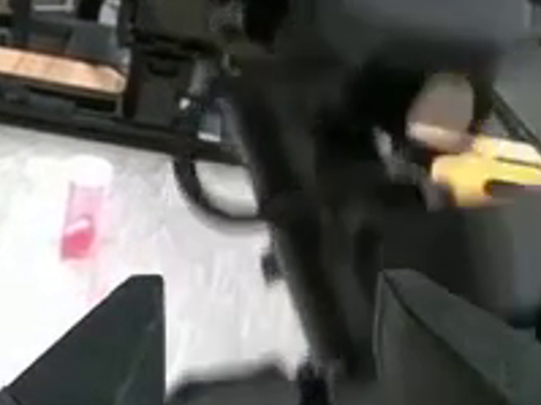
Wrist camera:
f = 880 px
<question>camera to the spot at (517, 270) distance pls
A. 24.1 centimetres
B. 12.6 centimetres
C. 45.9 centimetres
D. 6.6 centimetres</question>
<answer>A</answer>
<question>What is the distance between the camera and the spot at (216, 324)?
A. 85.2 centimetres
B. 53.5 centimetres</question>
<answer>B</answer>
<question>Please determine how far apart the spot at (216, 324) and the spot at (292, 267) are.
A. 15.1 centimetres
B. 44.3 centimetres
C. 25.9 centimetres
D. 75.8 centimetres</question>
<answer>C</answer>
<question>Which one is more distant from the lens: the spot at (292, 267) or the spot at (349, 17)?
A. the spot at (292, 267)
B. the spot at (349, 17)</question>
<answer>A</answer>
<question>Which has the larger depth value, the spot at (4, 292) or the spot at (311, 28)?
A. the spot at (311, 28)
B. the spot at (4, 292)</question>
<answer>B</answer>
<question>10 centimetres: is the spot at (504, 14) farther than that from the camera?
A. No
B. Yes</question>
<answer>B</answer>
